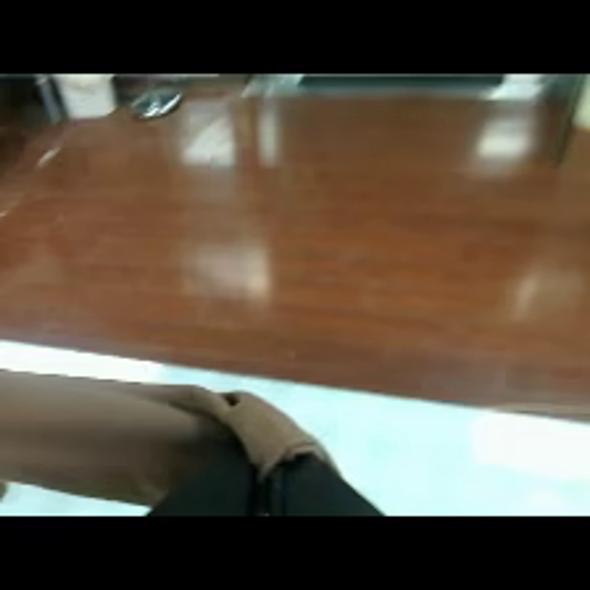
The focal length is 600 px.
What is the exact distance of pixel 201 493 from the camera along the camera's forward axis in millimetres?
141

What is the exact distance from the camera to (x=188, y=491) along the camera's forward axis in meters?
0.142
